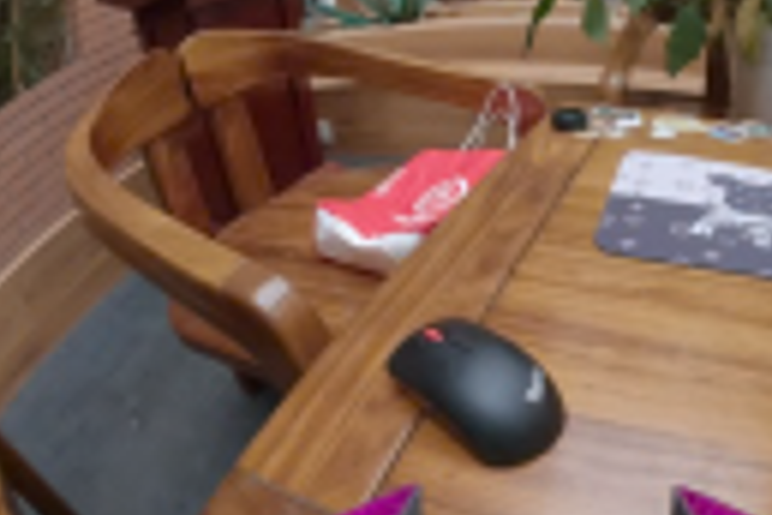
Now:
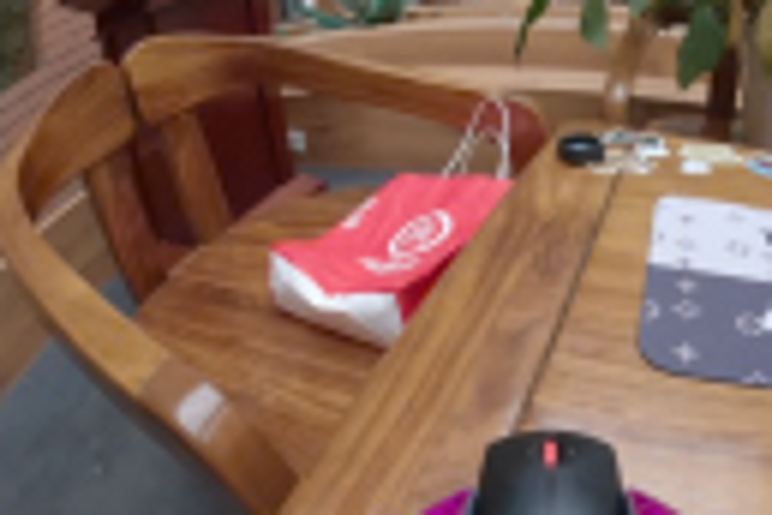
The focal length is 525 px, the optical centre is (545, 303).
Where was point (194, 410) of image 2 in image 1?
[269, 293]
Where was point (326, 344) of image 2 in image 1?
[361, 280]
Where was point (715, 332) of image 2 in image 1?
[653, 233]
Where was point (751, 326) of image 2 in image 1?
[681, 231]
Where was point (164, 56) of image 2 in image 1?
[214, 47]
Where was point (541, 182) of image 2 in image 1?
[536, 143]
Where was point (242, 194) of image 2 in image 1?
[281, 172]
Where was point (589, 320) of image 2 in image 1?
[562, 225]
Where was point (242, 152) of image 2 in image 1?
[275, 140]
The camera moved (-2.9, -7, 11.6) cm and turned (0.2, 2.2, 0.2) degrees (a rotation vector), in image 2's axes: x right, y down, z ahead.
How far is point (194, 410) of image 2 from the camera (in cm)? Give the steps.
Match in image 1: (269, 293)
Lens distortion: too large to triangulate
Depth by eye ≈ 25.7 cm
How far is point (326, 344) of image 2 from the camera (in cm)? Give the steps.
Match in image 1: (361, 280)
Lens distortion: too large to triangulate
Depth by eye ≈ 53.4 cm
